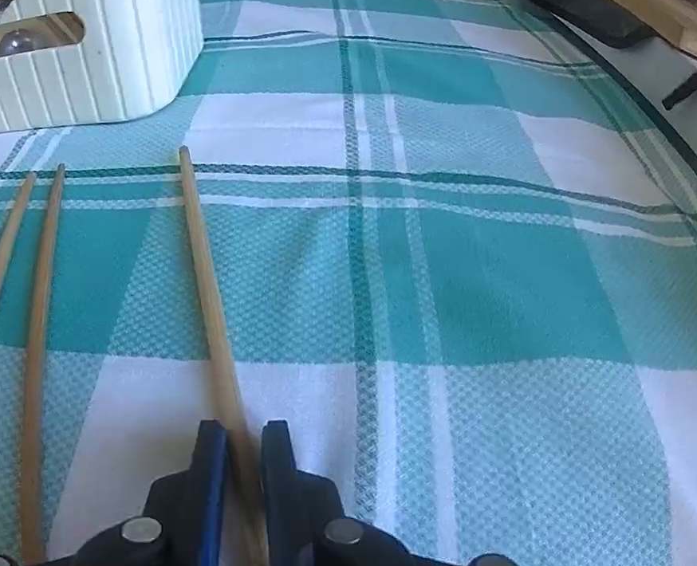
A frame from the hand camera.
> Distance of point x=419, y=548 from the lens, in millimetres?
110
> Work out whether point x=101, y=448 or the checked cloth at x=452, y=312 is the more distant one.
checked cloth at x=452, y=312
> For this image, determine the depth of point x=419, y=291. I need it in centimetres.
16.6
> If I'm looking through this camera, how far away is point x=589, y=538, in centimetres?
11.3
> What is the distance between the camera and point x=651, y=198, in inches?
8.9
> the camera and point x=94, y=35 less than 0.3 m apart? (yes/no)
Yes.
